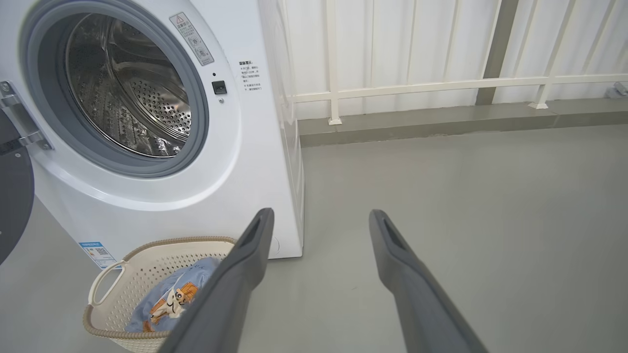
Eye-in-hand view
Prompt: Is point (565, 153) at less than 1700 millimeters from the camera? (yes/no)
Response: yes

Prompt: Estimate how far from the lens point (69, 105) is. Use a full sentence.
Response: The z-distance from the camera to point (69, 105) is 474 millimeters.

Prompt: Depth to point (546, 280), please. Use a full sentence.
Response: Along the camera's viewing axis, point (546, 280) is 522 millimeters out.

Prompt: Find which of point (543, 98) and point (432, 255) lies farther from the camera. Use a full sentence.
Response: Of the pair point (543, 98) and point (432, 255), the one farther out is point (543, 98).

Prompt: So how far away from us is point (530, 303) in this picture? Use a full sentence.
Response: The image puts point (530, 303) at a depth of 488 millimeters.

